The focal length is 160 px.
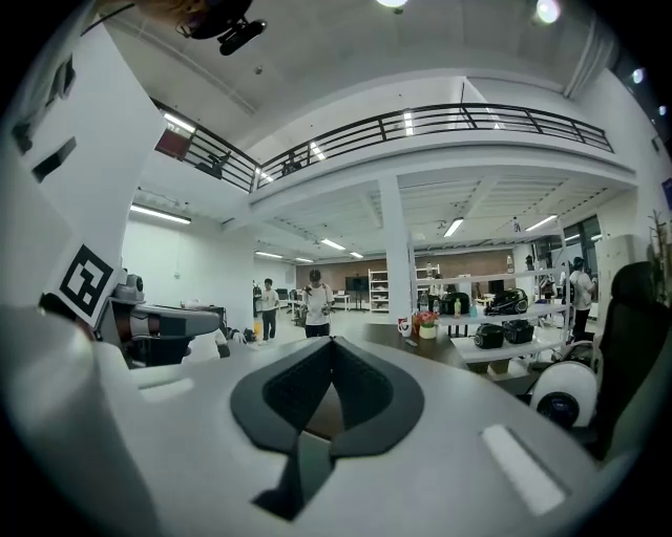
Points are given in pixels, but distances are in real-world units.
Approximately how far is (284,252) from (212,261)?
263.1 centimetres

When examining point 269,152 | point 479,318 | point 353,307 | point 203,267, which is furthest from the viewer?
point 353,307

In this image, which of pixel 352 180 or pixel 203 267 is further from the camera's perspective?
pixel 203 267

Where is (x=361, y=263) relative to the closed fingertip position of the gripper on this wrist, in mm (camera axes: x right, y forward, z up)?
(969, 5630, 82)

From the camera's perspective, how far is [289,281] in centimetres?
578.4

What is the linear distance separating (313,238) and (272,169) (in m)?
2.063

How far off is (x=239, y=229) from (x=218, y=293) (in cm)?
159.5

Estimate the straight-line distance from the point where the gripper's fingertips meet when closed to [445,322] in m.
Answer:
1.679

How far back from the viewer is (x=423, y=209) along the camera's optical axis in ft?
8.987

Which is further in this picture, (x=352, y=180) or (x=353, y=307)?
(x=353, y=307)

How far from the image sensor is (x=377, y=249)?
5.450 meters

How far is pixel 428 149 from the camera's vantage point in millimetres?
1337

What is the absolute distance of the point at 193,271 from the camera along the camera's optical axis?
2464 mm

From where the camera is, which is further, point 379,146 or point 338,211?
point 338,211

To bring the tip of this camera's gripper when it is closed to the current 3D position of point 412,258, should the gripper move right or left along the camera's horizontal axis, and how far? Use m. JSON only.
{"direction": "right", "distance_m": 0.762}

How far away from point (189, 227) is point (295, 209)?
224.6cm

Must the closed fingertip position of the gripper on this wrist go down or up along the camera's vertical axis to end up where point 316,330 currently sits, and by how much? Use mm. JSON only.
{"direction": "down", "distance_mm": 940}

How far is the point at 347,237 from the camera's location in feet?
15.225

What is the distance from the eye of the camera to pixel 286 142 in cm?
421.0

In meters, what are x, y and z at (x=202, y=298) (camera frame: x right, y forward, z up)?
(-2.644, 2.561, -0.674)

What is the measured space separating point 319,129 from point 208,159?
353.9 cm

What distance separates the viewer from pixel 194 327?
0.434 ft

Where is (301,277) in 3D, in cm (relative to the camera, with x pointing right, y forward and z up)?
(-122.9, 569.6, -47.2)

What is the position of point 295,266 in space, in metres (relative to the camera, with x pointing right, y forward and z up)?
(-1.526, 5.943, -0.091)

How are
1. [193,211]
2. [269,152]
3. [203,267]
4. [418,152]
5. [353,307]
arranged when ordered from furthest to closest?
1. [353,307]
2. [269,152]
3. [203,267]
4. [193,211]
5. [418,152]

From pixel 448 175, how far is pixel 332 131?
1866 millimetres

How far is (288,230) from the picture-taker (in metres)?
3.440
